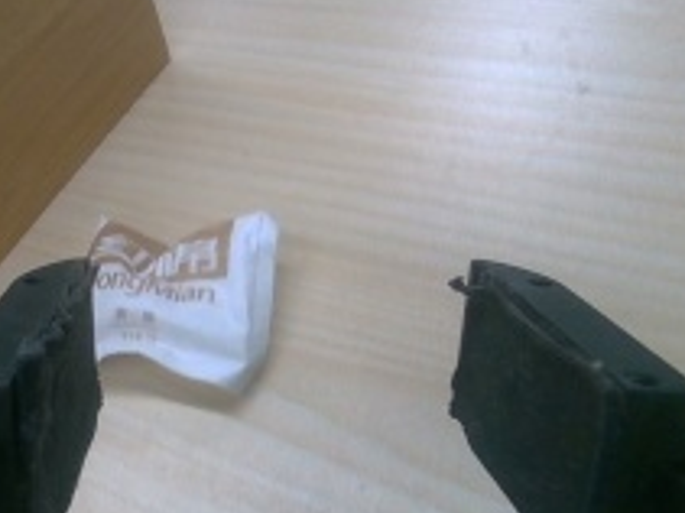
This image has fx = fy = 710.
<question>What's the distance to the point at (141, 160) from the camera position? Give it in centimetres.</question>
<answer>approximately 22.1 centimeters</answer>
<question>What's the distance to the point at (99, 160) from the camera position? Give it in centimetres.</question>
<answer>approximately 22.3 centimeters</answer>
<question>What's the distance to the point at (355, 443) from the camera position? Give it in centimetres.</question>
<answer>approximately 15.9 centimeters</answer>
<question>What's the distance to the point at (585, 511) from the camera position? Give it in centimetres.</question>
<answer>approximately 7.7 centimeters</answer>
